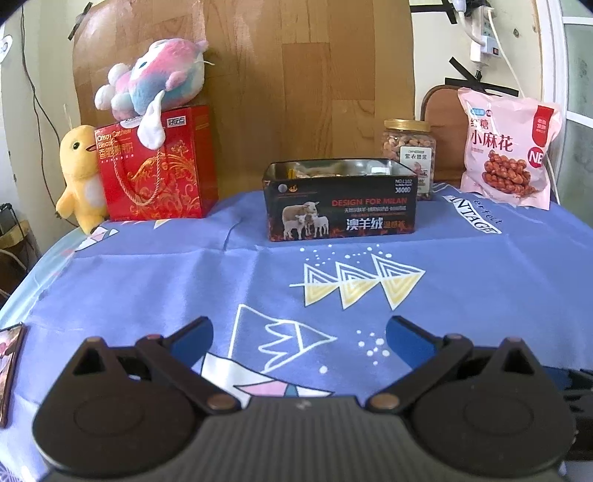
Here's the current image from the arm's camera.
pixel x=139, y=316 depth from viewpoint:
24.0 cm
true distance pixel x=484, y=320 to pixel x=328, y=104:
44.6 cm
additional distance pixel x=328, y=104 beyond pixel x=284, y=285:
19.1 cm
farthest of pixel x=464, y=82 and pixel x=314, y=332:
pixel x=464, y=82
